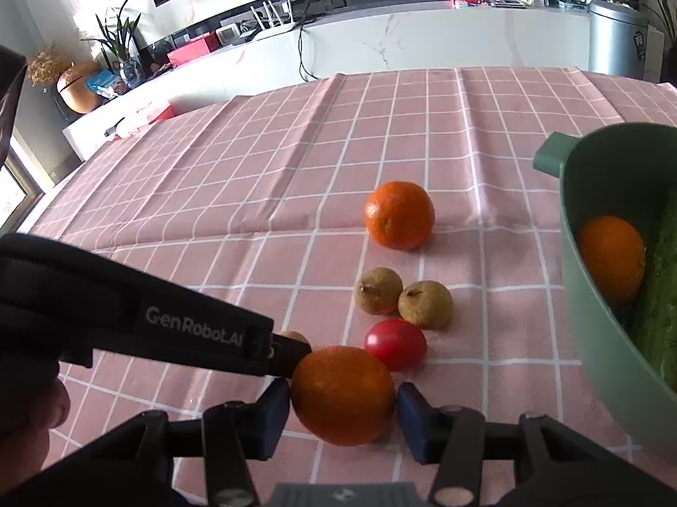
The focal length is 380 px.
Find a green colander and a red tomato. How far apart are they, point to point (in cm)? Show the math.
Green colander: at (619, 171), depth ≈ 15.8 cm
Red tomato: at (396, 342), depth ≈ 17.5 cm
Difference across the image ≈ 15.7 cm
Depth difference = 17.5 − 15.8 = 1.7 cm
Straight-line distance = √(difference across the image² + depth difference²) = √(15.7² + 1.7²) = 15.8 cm
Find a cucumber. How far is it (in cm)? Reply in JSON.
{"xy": [666, 313], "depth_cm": 12.6}
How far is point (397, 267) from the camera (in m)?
0.23
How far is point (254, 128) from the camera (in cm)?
41.8
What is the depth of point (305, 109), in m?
0.42
